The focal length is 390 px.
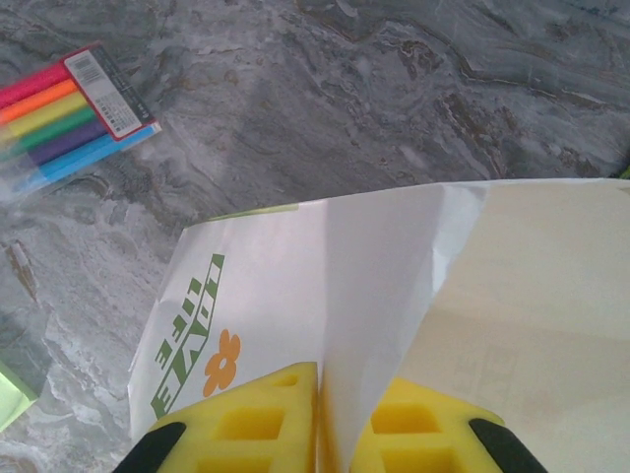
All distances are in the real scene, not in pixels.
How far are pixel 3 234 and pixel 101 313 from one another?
101 millimetres

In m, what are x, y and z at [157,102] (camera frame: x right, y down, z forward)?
(-0.151, -0.124, 0.356)

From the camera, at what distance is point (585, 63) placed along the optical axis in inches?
19.16

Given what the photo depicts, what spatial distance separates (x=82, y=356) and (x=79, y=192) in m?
0.136

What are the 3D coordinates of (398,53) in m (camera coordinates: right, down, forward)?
(0.087, -0.203, 0.425)

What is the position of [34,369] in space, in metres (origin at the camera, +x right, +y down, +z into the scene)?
(-0.223, 0.103, 0.299)

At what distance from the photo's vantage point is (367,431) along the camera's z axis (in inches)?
2.38

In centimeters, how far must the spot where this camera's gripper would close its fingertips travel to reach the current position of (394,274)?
3.7

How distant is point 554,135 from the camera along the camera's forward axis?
0.455m

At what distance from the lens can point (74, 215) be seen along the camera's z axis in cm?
32.4

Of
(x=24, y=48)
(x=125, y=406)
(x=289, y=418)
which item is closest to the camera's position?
(x=289, y=418)

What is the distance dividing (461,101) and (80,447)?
19.25 inches

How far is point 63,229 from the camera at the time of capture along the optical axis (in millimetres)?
320

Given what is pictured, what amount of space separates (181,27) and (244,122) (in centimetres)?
11.3

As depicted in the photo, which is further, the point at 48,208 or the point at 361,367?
the point at 48,208

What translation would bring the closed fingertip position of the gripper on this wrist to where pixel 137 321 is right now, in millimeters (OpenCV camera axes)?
(-154, 36, 228)

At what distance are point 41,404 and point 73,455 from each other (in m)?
0.047

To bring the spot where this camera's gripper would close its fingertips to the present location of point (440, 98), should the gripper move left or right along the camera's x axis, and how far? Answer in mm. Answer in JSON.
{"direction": "right", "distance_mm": 133}

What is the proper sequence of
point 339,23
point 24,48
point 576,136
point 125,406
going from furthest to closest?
point 576,136 → point 339,23 → point 24,48 → point 125,406

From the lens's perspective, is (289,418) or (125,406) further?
(125,406)

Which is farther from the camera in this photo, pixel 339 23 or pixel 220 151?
pixel 339 23

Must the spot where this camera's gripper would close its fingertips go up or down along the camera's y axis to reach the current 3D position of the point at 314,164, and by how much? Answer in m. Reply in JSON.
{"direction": "up", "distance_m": 0.107}

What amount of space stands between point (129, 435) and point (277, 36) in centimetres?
39.0

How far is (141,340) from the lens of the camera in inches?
12.36

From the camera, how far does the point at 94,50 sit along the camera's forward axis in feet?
1.092

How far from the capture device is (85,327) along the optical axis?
1.023ft

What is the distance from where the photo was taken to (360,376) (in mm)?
72
